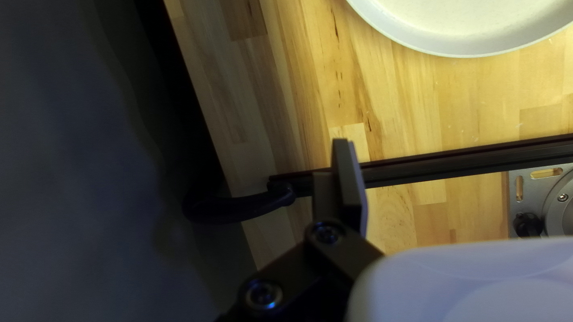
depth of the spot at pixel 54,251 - 14 in.
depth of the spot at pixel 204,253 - 22 in.
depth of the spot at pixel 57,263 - 14 in.
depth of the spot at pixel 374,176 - 16 in.
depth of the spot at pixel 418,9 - 14 in.
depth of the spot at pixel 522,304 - 3 in.
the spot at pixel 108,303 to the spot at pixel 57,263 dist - 3 in.
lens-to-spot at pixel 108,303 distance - 16 in.
